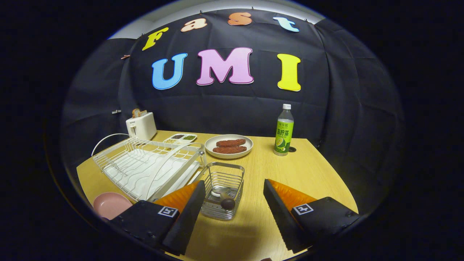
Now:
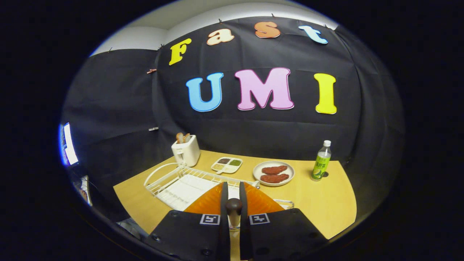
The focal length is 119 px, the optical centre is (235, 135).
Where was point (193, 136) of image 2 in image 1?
[150, 113]
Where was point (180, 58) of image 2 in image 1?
[153, 43]
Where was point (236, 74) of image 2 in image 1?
[199, 53]
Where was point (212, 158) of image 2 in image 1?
[167, 136]
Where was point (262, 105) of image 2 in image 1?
[221, 80]
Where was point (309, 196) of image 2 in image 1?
[274, 168]
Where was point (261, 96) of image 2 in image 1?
[220, 71]
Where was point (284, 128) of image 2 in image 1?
[243, 103]
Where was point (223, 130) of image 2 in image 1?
[180, 107]
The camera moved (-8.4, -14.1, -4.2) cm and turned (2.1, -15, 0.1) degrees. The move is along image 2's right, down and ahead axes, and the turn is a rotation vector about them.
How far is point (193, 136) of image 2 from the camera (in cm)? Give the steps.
Same point in image 1: (150, 113)
Lens distortion: too large to triangulate
Depth by eye ≈ 77.1 cm
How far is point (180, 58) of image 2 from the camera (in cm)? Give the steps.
Same point in image 1: (153, 43)
Lens distortion: too large to triangulate
Depth by eye ≈ 76.3 cm
